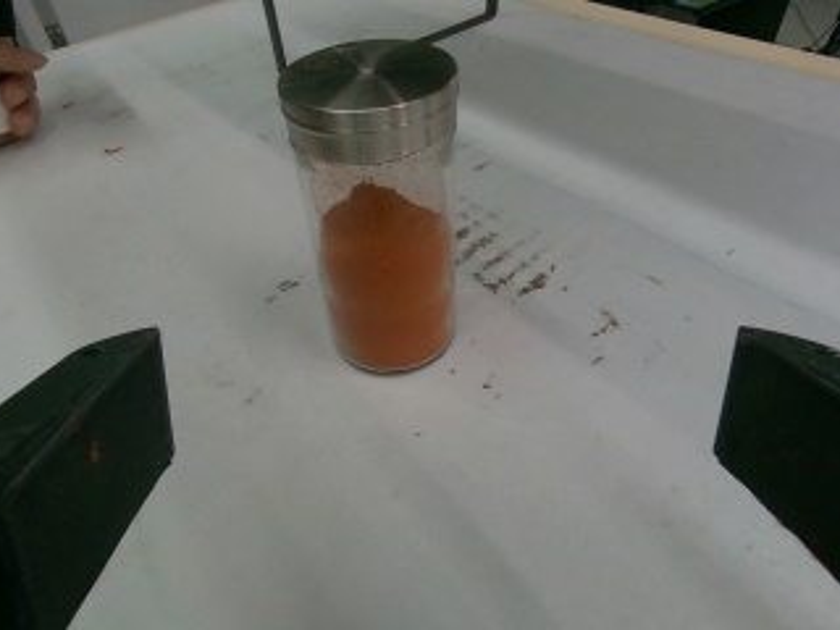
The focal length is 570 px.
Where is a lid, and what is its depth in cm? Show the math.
Position in the image: (371, 90)
Endpoints: (282, 101), (455, 101)
Span in the image = 455 − 282 = 173 px
True span ≈ 4.4 cm
Distance from the camera = focal length × true span ÷ span in the image = 570 × 4.4 ÷ 173 = 14.5 cm
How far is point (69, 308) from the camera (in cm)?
25.0
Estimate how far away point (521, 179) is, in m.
0.29
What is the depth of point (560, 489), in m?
0.17
